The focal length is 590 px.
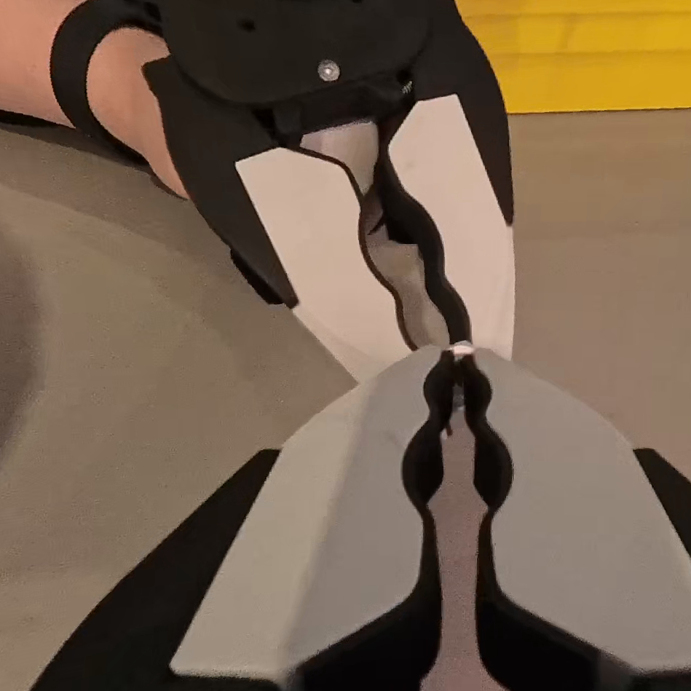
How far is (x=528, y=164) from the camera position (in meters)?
0.330

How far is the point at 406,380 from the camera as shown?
0.114 metres

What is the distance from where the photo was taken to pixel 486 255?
0.163 m

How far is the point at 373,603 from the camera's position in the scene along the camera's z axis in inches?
2.75

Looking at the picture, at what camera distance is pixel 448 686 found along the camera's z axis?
0.829ft

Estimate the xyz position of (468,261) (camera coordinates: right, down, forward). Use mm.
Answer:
(37, -23, 163)

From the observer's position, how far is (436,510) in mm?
278

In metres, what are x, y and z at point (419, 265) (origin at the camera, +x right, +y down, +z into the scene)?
(0.045, -0.042, 0.320)

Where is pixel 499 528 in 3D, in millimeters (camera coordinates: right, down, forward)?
(22, 26, 77)

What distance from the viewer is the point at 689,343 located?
0.286m

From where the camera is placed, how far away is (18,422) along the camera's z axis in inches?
12.57

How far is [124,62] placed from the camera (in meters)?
0.262
